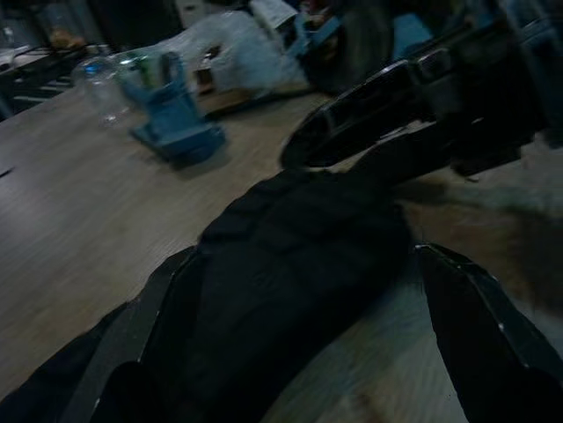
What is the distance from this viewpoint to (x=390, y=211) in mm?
193

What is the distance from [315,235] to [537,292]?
108mm

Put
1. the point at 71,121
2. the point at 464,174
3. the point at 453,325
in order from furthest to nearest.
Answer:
the point at 71,121 → the point at 464,174 → the point at 453,325

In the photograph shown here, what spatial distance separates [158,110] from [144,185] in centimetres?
8.8

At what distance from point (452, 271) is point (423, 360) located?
0.088 meters

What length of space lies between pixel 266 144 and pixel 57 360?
0.232 m

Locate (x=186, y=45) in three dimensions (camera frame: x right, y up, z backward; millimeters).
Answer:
(-106, 178, -389)

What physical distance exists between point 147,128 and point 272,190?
196 millimetres

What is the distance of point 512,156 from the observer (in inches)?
6.92

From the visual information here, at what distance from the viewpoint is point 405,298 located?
0.180 m

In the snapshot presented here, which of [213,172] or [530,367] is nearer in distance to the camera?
[530,367]

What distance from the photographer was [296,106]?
380mm

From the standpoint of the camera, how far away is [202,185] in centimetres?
29.7

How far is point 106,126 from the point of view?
0.434 metres

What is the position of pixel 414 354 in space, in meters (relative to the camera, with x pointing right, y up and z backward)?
(0.058, -0.064, -0.159)

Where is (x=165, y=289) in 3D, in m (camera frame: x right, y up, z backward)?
(-0.027, -0.018, -0.081)

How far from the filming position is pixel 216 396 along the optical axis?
0.133 m

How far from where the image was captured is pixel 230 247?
0.190 meters

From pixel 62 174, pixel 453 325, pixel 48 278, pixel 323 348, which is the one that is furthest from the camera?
pixel 62 174

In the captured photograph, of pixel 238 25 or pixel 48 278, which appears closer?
pixel 48 278

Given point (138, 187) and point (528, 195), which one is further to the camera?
point (138, 187)

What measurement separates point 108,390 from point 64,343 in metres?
0.174

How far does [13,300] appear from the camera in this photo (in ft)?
0.768
